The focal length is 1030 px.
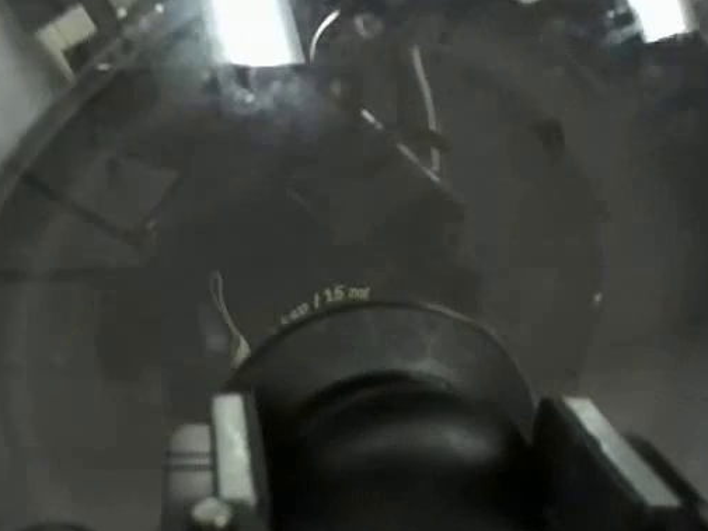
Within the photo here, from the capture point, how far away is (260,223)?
0.215 m

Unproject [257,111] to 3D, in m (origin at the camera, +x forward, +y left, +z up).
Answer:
(0.213, 0.020, 0.032)

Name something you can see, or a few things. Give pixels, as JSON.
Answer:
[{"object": "glass lid", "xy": [278, 248]}]

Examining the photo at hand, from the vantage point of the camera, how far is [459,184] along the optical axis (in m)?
0.225

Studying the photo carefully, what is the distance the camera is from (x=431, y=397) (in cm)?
16.4

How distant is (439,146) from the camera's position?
222mm

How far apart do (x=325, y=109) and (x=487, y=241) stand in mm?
45

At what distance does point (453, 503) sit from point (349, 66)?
0.096m

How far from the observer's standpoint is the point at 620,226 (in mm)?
239

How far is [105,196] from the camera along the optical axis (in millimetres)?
211

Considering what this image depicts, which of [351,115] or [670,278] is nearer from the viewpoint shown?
[351,115]

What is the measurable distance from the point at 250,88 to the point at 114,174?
0.033 m

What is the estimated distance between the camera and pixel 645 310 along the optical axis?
0.243 meters

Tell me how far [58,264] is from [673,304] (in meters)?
0.138

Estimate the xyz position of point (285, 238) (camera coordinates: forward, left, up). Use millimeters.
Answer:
(216, 15, 6)

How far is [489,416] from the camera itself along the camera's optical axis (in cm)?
16.7
